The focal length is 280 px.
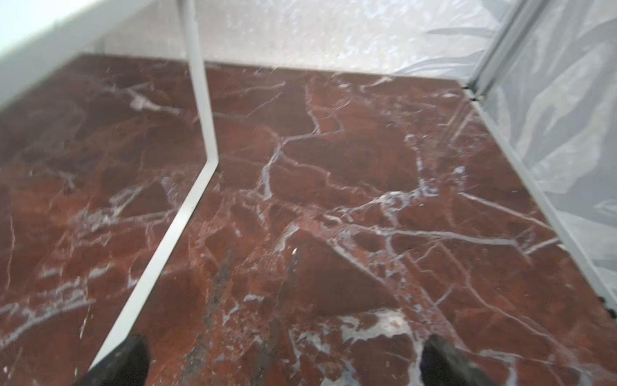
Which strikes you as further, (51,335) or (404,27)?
(404,27)

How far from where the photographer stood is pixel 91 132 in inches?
11.01

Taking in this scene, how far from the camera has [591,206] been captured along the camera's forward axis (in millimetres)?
331

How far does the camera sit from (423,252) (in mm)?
251

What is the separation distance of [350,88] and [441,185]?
0.174m

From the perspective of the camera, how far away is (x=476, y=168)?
12.78 inches

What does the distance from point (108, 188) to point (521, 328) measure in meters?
0.359

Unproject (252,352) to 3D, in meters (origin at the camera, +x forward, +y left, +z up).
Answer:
(0.184, 0.039, -0.100)

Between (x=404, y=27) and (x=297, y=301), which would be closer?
(x=297, y=301)

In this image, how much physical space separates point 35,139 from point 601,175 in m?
0.598

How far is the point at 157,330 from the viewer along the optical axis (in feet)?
0.597

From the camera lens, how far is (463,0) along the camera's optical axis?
39.7 cm

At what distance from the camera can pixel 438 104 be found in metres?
0.393

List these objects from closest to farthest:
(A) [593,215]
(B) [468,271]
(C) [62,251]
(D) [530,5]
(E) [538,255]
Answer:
1. (C) [62,251]
2. (B) [468,271]
3. (E) [538,255]
4. (A) [593,215]
5. (D) [530,5]

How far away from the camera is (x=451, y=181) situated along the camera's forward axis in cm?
30.7

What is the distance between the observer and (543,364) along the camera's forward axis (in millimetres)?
211

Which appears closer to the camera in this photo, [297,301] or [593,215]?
[297,301]

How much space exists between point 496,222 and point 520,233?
0.82 inches

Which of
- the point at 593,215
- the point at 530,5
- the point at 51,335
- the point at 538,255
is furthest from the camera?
the point at 530,5

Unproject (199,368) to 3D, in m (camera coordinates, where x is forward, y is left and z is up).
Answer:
(0.174, 0.071, -0.106)

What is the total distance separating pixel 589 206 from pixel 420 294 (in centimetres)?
24.8

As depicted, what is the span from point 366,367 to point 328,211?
0.118 meters

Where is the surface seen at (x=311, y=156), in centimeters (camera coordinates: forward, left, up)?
(30.1, -0.1, 3.7)
